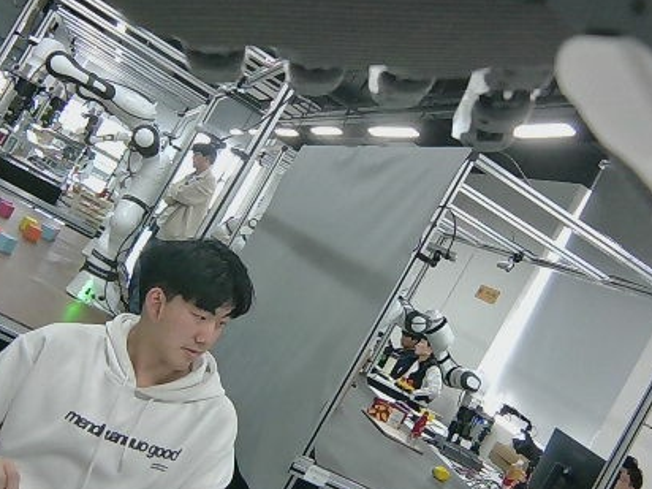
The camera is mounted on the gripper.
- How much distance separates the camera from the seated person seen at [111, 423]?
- 141 cm from the camera.
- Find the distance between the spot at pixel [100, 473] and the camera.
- Close to 140 cm.
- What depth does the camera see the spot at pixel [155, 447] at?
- That's 144 cm.
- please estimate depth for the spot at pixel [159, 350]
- Estimated at 147 cm.
